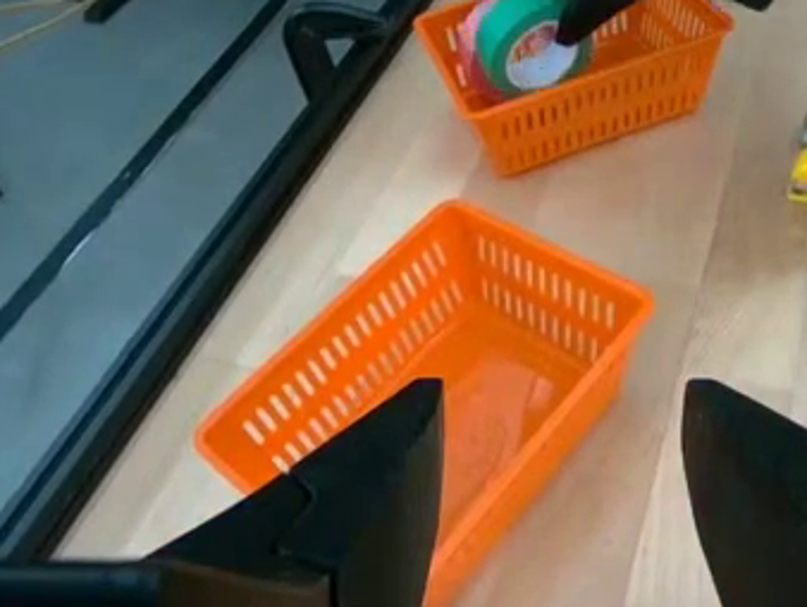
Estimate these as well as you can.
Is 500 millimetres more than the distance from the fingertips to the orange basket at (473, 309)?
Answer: Yes.
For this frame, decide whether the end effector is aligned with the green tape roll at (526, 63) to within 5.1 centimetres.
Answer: Yes.
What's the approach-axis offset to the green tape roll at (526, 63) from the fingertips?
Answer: Roughly 337 millimetres ahead of the tips.
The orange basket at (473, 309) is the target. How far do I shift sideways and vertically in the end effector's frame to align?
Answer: Shift 19 millimetres to the left and 88 millimetres down.
